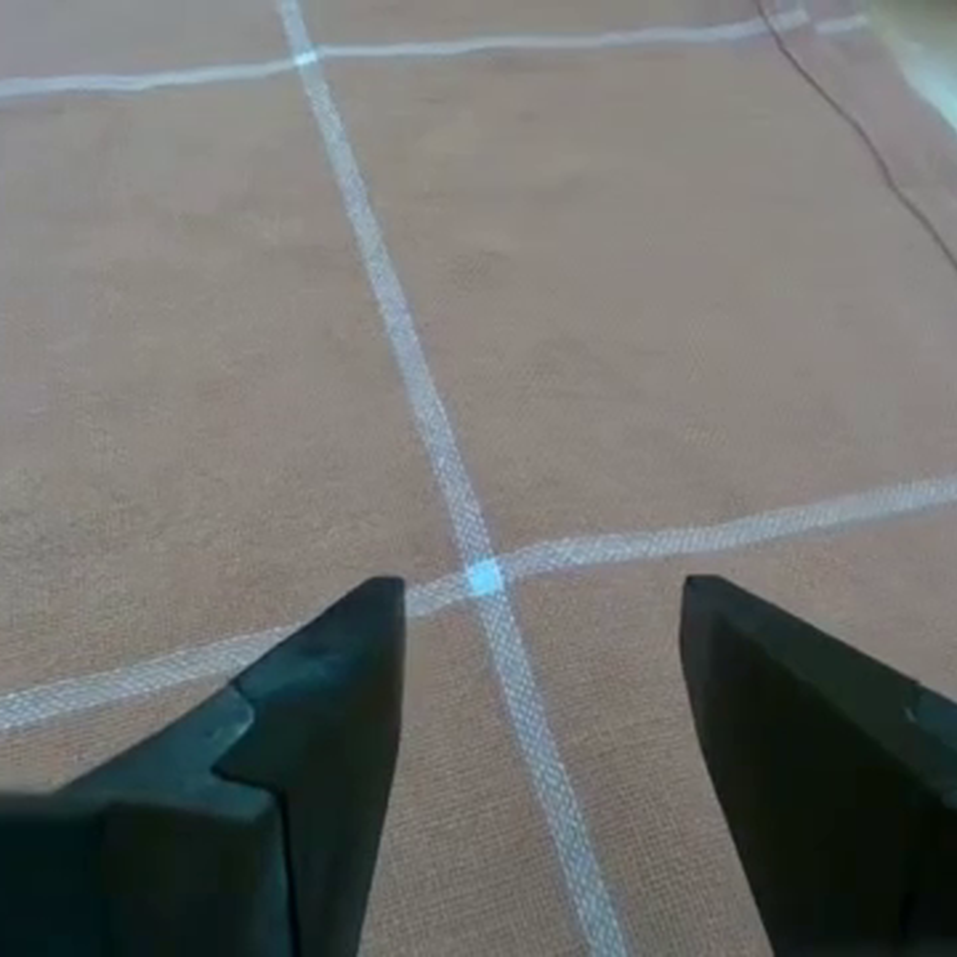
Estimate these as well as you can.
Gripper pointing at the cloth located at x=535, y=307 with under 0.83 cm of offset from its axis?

no

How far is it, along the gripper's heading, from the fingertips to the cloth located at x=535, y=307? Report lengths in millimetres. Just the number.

128

